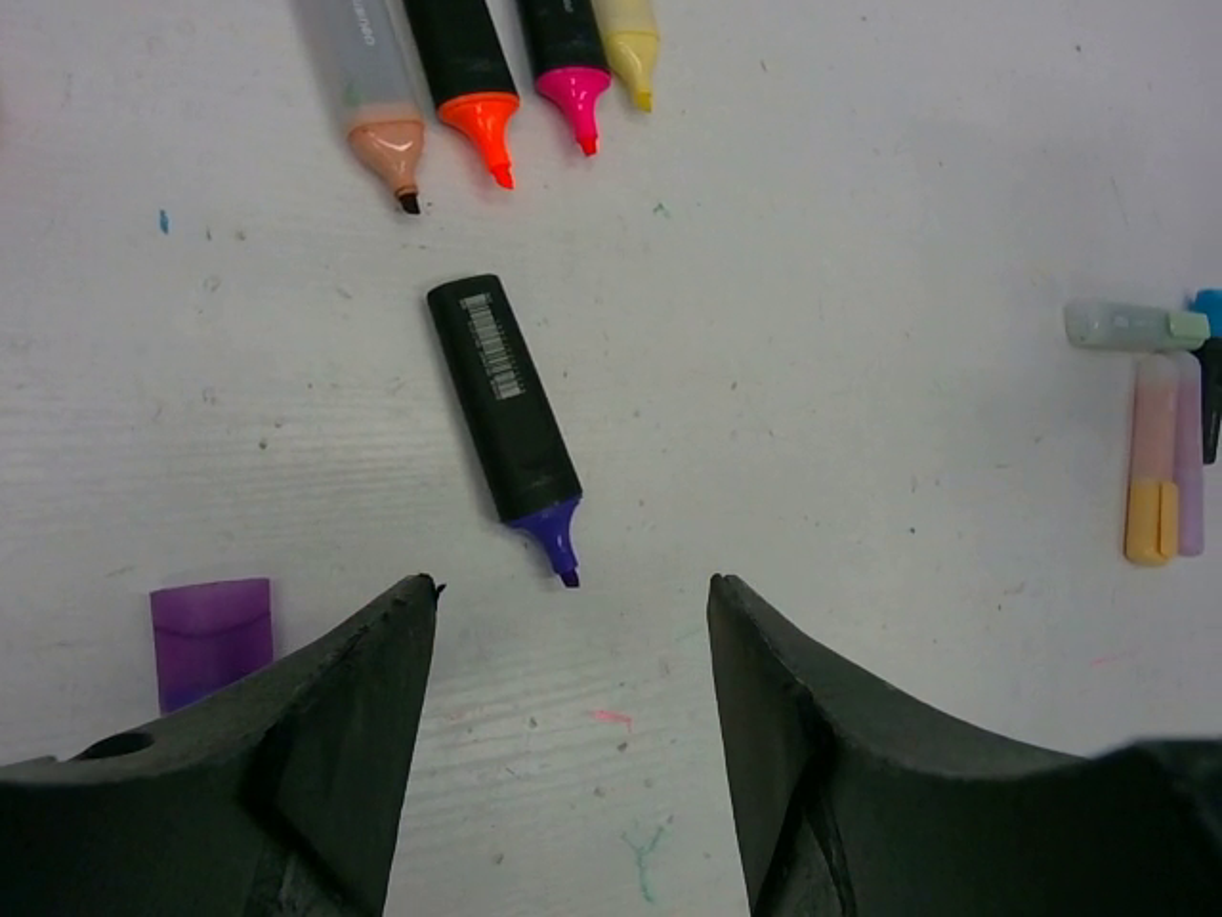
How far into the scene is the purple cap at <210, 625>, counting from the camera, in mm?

About 180 mm

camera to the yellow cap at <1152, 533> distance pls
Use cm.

About 38.4 cm

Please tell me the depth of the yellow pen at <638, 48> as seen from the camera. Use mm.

About 259 mm

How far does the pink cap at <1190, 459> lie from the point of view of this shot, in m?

About 0.404 m

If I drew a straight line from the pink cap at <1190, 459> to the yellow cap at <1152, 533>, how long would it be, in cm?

About 5.6 cm

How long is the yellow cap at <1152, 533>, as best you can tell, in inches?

About 1.7 in

